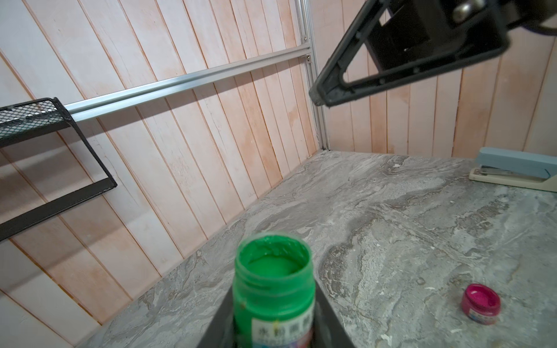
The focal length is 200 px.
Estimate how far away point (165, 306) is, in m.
0.40
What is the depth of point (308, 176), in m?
0.66
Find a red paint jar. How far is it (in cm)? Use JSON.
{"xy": [480, 303], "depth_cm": 23.8}
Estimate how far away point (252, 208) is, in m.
0.60
